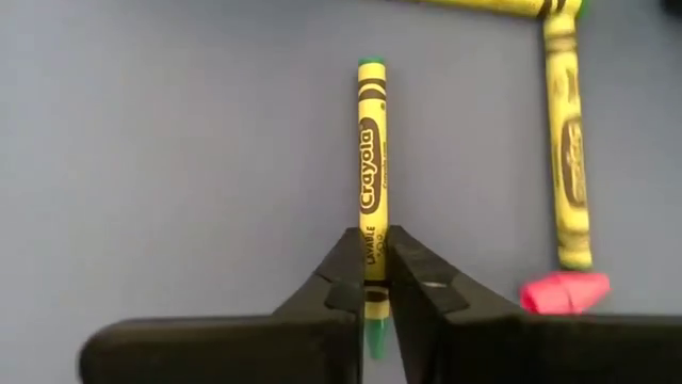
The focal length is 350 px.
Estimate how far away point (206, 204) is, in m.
0.12
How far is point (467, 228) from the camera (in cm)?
11.4
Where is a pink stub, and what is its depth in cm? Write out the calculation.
Pixel: (565, 292)
Edges: (520, 292), (606, 292)
Apparent span = 606 - 520 = 86 px
True span ~ 2.6 cm
Depth = focal length * true span / apparent span = 350 * 2.6 / 86 = 10.6 cm
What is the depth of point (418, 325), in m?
0.07
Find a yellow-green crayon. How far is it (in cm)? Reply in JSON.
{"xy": [371, 192], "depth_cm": 10.4}
